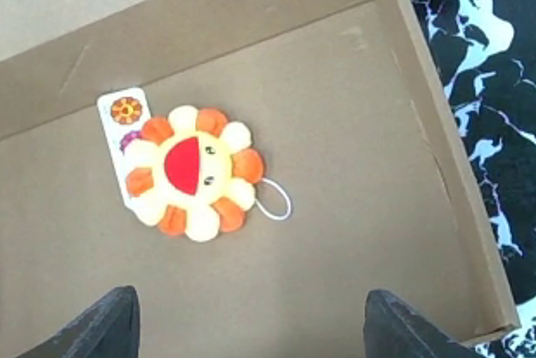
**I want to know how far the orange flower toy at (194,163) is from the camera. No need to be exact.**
33 centimeters.

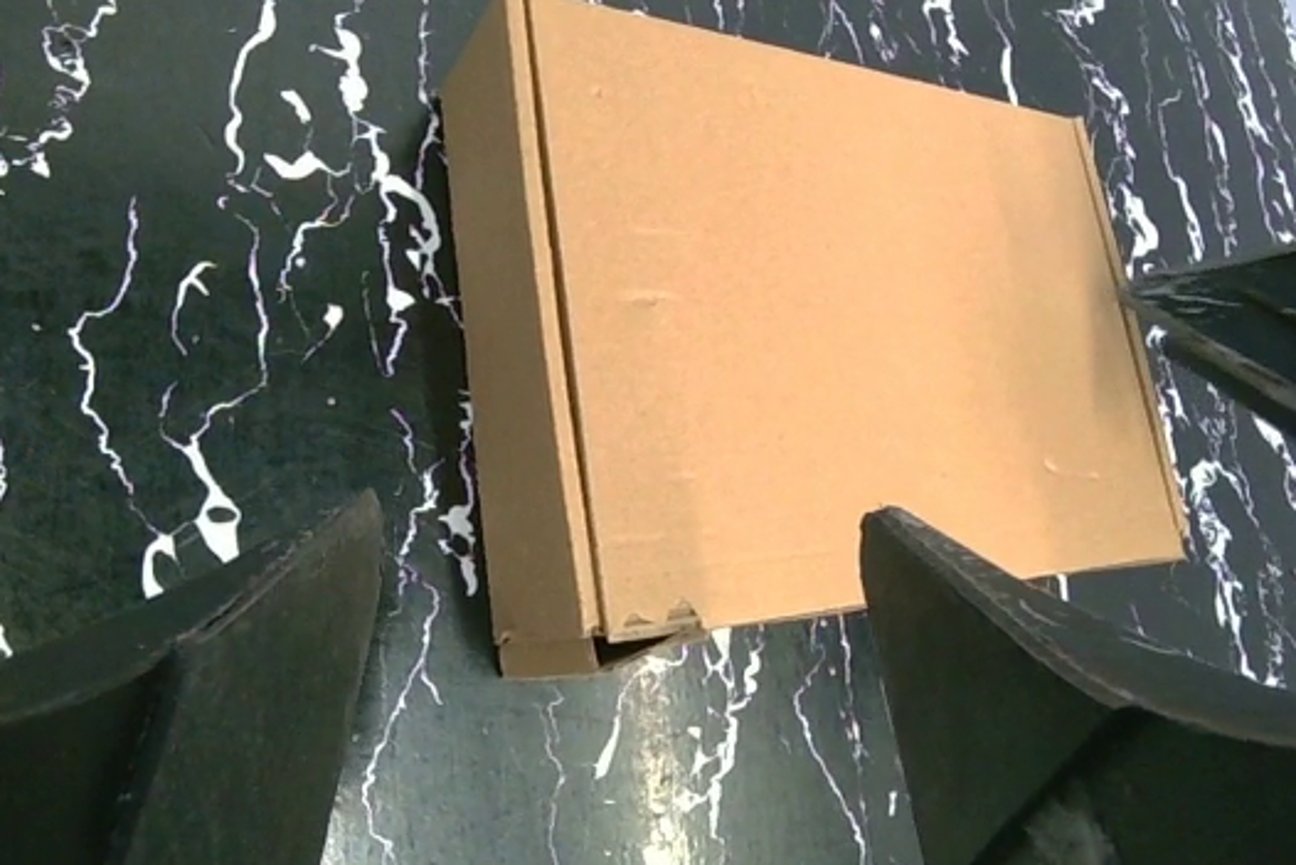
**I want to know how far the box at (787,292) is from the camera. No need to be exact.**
29 centimeters.

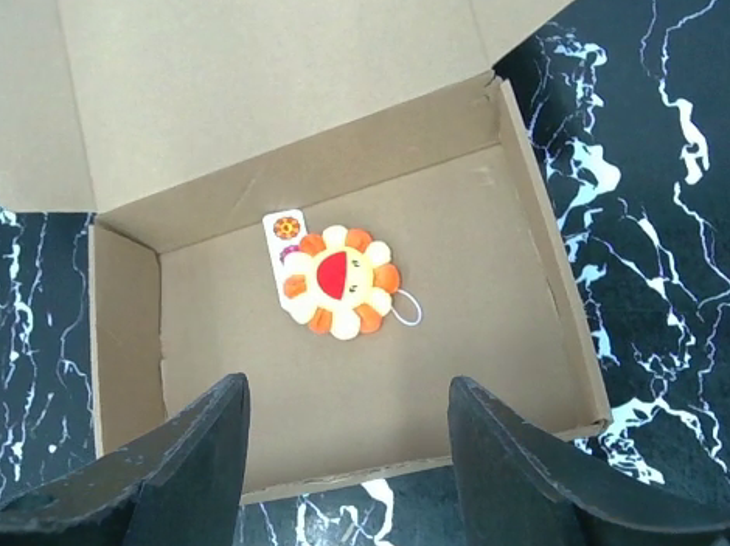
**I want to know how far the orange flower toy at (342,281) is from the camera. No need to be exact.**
35 centimeters.

